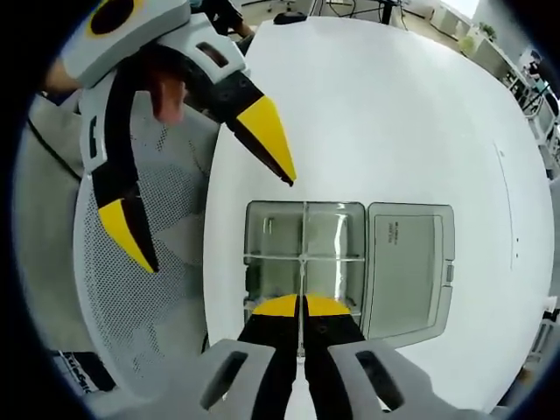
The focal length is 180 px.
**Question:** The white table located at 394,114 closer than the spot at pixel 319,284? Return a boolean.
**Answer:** false

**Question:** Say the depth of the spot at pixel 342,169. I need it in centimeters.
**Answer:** 22.3

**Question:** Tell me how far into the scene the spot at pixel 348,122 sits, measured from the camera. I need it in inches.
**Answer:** 9.2

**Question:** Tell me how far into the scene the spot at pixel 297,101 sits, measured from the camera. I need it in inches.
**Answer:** 9.8

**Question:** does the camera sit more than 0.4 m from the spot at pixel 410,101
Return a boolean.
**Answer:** false

